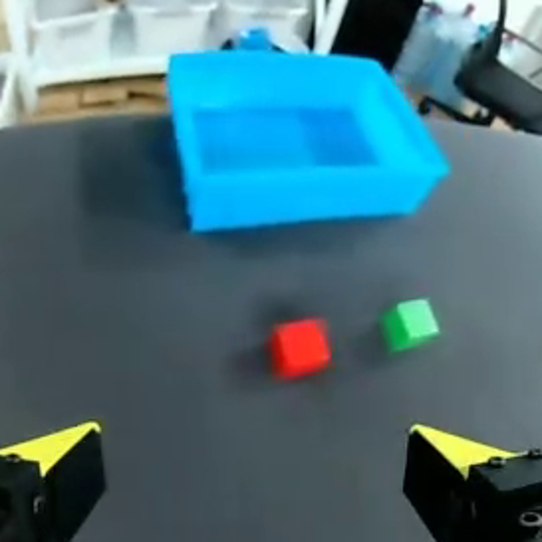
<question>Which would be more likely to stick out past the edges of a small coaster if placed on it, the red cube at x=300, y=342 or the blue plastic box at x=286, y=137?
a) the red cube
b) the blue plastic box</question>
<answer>b)</answer>
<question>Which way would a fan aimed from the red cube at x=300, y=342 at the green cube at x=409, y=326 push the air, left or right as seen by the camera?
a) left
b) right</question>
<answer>b)</answer>
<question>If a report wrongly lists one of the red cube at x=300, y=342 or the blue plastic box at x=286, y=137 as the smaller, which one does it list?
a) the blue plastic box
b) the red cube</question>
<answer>a)</answer>
